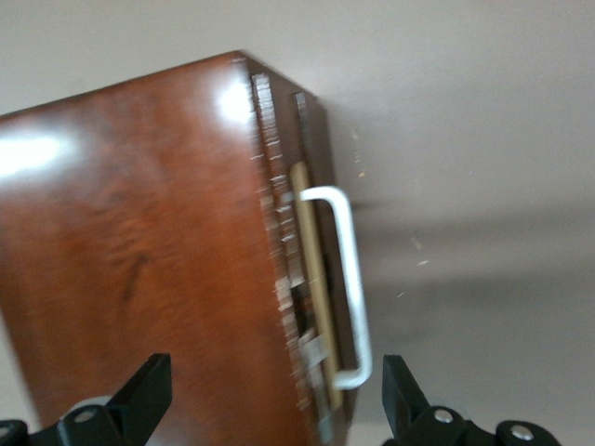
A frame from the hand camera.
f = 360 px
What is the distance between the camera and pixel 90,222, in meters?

0.257 meters

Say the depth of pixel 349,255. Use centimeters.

26.9 centimeters

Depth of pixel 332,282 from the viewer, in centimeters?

30.9 centimeters

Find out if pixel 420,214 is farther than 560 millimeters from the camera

Nope

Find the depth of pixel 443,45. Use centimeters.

36.1 centimeters

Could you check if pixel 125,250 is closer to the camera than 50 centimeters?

Yep

